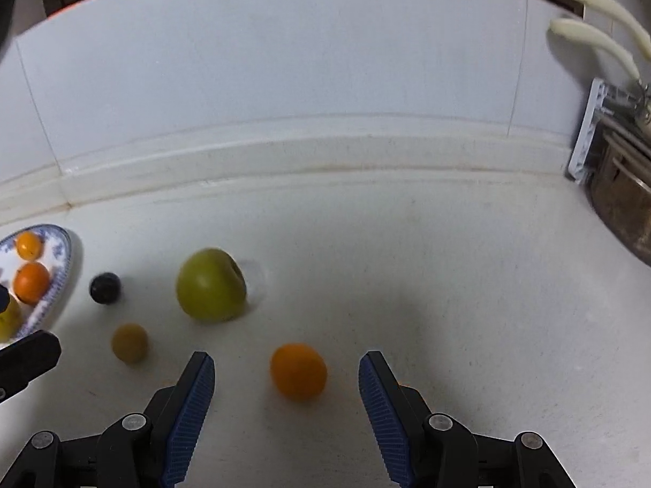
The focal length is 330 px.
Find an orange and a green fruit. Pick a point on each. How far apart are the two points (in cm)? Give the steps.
Orange: at (297, 368), depth ≈ 17.4 cm
Green fruit: at (211, 286), depth ≈ 20.3 cm
Gap across the image ≈ 6.8 cm
Depth gap = 20.3 - 17.4 = 2.9 cm
Straight-line distance = √(gap across the image² + depth gap²) = √(6.8² + 2.9²) = 7.4 cm
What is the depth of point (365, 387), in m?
0.110
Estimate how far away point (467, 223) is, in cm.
28.8
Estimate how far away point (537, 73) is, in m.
0.268
